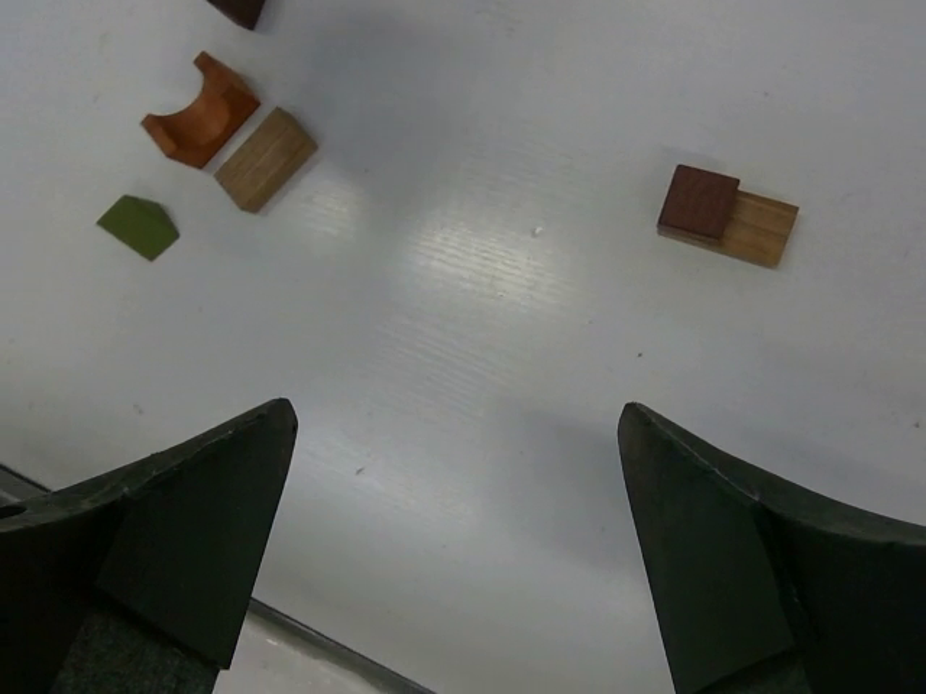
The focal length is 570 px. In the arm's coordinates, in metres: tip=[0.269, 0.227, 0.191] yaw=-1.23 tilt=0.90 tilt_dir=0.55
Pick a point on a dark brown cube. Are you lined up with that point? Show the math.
Dark brown cube: pixel (702, 195)
Spot straight below the gripper: (547, 379)
Offset right in the picture ≈ 0.078 m
Offset up in the picture ≈ 0.090 m
Picture right, in the arm's axes = (cos(yaw), sin(yaw)) = (cos(-1.23), sin(-1.23)) = (0.334, -0.942)
Picture up, in the arm's axes = (-sin(yaw), cos(yaw)) = (0.942, 0.334)
Move = offset right · picture right + offset up · picture up = 0.078 · (0.334, -0.942) + 0.090 · (0.942, 0.334) = (0.111, -0.043) m
New position = tip + move = (0.269, 0.227) + (0.111, -0.043) = (0.380, 0.184) m
Length of the move = √(0.111² + (-0.043)²) = 0.119 m
Lined up (within 0.02 m)? 0.119 ≥ 0.02, so no
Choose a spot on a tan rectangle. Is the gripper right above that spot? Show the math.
Tan rectangle: pixel (278, 148)
Spot straight below the gripper: (547, 379)
Offset right in the picture ≈ -0.156 m
Offset up in the picture ≈ 0.135 m
Picture right, in the arm's axes = (cos(yaw), sin(yaw)) = (cos(-1.23), sin(-1.23)) = (0.334, -0.942)
Picture up, in the arm's axes = (-sin(yaw), cos(yaw)) = (0.942, 0.334)
Move = offset right · picture right + offset up · picture up = -0.156 · (0.334, -0.942) + 0.135 · (0.942, 0.334) = (0.075, 0.192) m
New position = tip + move = (0.269, 0.227) + (0.075, 0.192) = (0.344, 0.419) m
Length of the move = √(0.075² + 0.192²) = 0.206 m
Lined up (within 0.02 m)? 0.206 ≥ 0.02, so no
